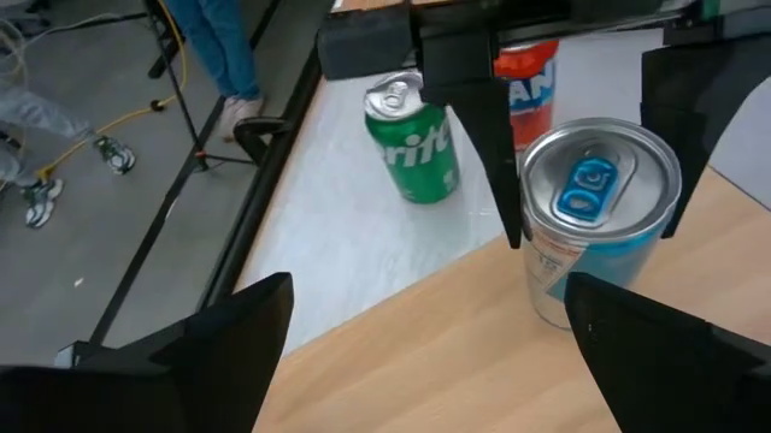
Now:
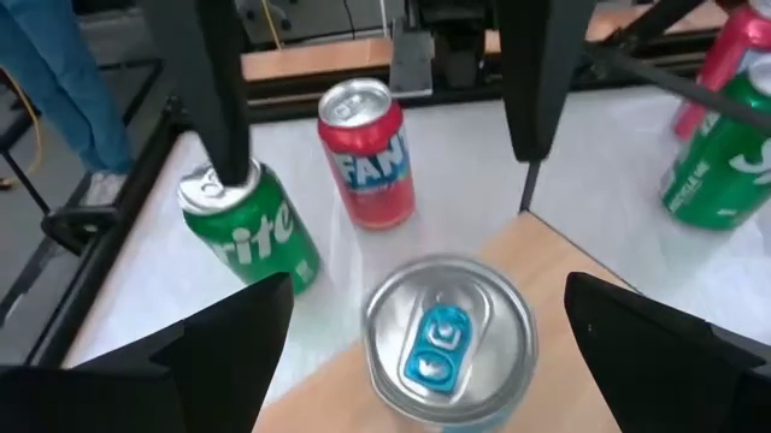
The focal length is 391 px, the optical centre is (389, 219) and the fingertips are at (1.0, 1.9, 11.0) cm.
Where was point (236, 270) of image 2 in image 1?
[394, 173]
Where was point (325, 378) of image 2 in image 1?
[467, 265]
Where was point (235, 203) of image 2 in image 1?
[410, 114]
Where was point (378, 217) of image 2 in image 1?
[518, 138]
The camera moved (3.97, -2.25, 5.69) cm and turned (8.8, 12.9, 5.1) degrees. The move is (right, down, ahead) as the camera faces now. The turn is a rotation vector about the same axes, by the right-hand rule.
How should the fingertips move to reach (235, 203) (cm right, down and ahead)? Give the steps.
Same point in image 1: (410, 114)
Lens distortion: small
Corrected for the turn = (410, 114) rotated by (-8.8, -12.9, -5.1) degrees = (315, 178)
Disparity in x = 315 - 235 = 80 px
Pixels from centre = 315 - 389 = -74 px
Depth = (focal length · move right - pixels from centre · move ahead) / disparity = (391 · 3.97 - (-74) · 5.69) / 80 = (1552.27 - (-421.06)) / 80 = 1973.33 / 80 = 24.7 cm
Right of the camera = (x - centre x) · depth / focal length = (235 - 389) · 24.7 / 391 = -9.7 cm
Down from the camera = (y - centre y) · depth / focal length = (203 - 219) · 24.7 / 391 = -1.0 cm
Offset = (right, down, depth) - fingertips = (-9.7, -1.0, 24.7) - (1.0, 1.9, 11.0) = (-10.7, -2.9, 13.7) cm
Between the fingers? no
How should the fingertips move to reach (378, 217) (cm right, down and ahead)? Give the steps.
Same point in image 1: (518, 138)
Lens distortion: small
Corrected for the turn = (518, 138) rotated by (-8.8, -12.9, -5.1) degrees = (419, 195)
Disparity in x = 419 - 378 = 41 px
Pixels from centre = 419 - 389 = 30 px
Depth = (focal length · move right - pixels from centre · move ahead) / disparity = (391 · 3.97 - 30 · 5.69) / 41 = (1552.27 - 170.7) / 41 = 1381.57 / 41 = 33.7 cm
Right of the camera = (x - centre x) · depth / focal length = (378 - 389) · 33.7 / 391 = -0.9 cm
Down from the camera = (y - centre y) · depth / focal length = (217 - 219) · 33.7 / 391 = -0.2 cm
Offset = (right, down, depth) - fingertips = (-0.9, -0.2, 33.7) - (1.0, 1.9, 11.0) = (-1.9, -2.1, 22.7) cm
Between the fingers? no
